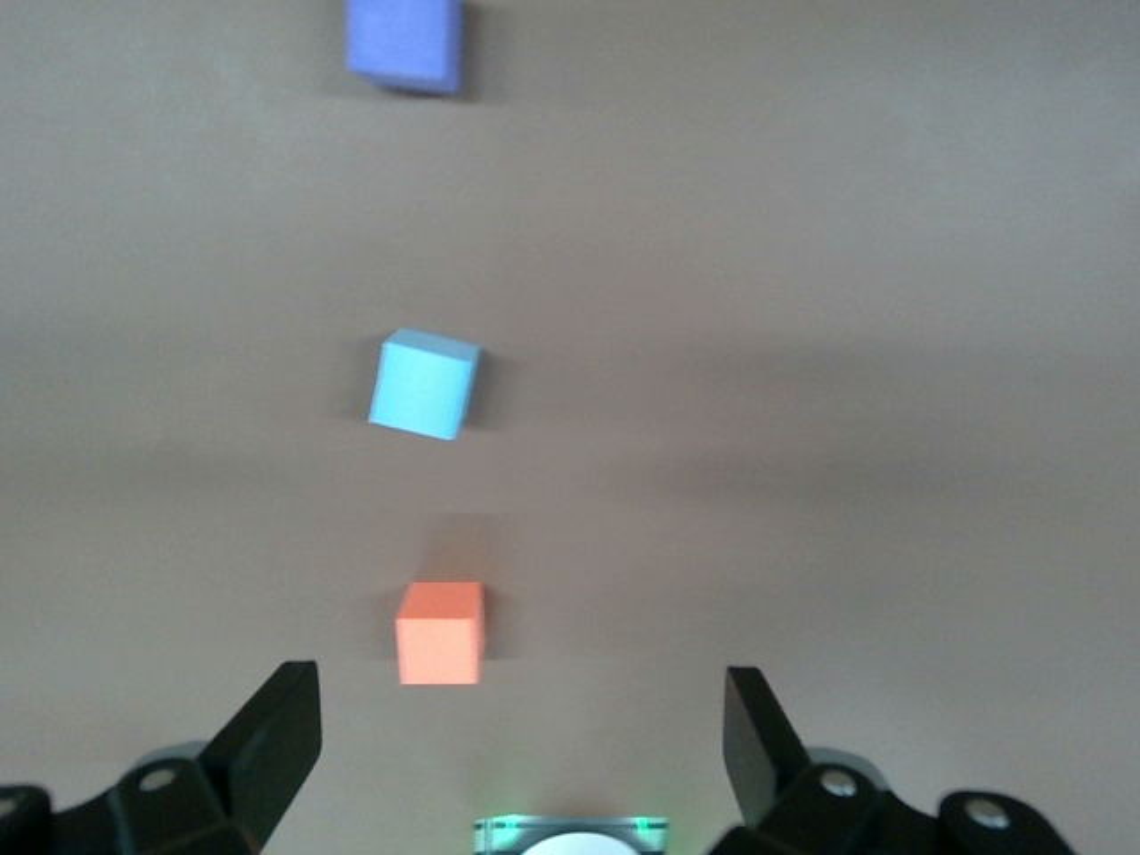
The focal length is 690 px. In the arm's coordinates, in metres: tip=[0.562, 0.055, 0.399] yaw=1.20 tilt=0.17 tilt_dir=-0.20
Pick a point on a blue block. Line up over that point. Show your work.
Blue block: pixel (424, 385)
Spot straight below the gripper: (539, 362)
Offset right in the picture ≈ -0.081 m
Offset up in the picture ≈ -0.004 m
Picture right, in the arm's axes = (cos(yaw), sin(yaw)) = (cos(1.20), sin(1.20)) = (0.362, 0.932)
Picture up, in the arm's axes = (-sin(yaw), cos(yaw)) = (-0.932, 0.362)
Move = offset right × picture right + offset up × picture up = -0.081 × (0.362, 0.932) + (-0.004) × (-0.932, 0.362) = (-0.026, -0.077) m
Target = tip + move = (0.562, 0.055) + (-0.026, -0.077) = (0.536, -0.022) m
Distance to move = √((-0.026)² + (-0.077)²) = 0.081 m
Lined up before the move (within 0.02 m)? 0.081 ≥ 0.02, so no
